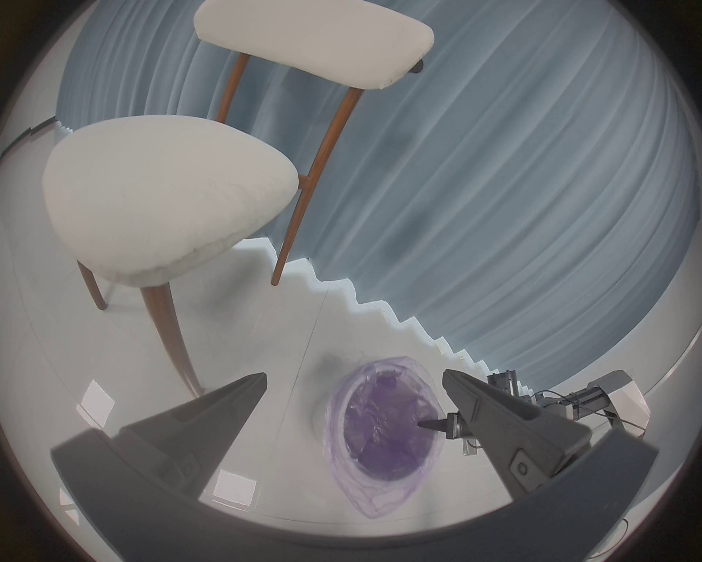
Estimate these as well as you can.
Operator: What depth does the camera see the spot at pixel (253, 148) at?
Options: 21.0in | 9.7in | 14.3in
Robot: 9.7in
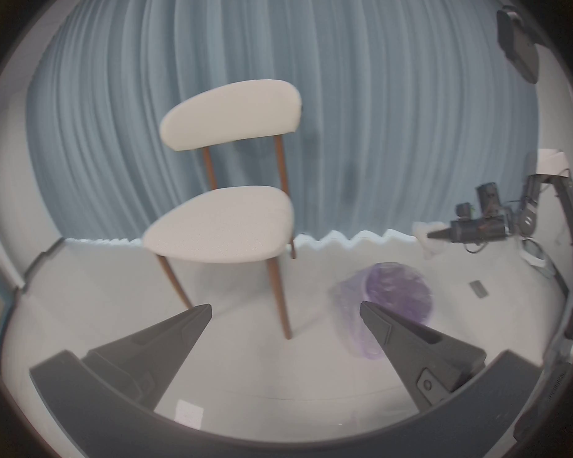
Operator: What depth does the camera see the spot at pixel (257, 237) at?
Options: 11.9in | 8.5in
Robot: 11.9in
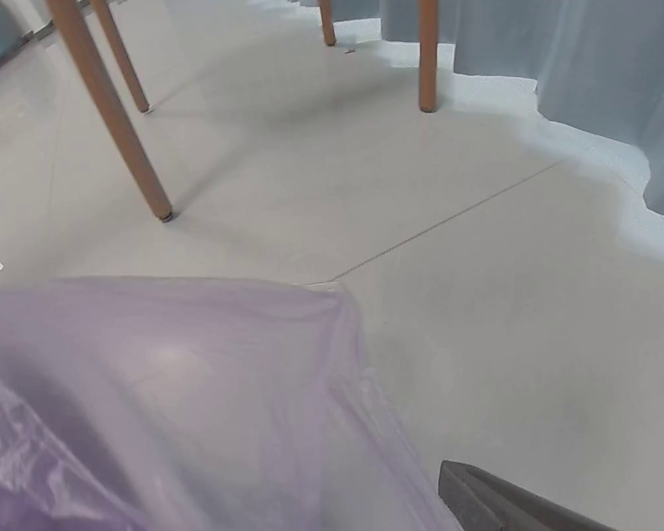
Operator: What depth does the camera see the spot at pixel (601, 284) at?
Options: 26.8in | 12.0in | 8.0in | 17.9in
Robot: 12.0in
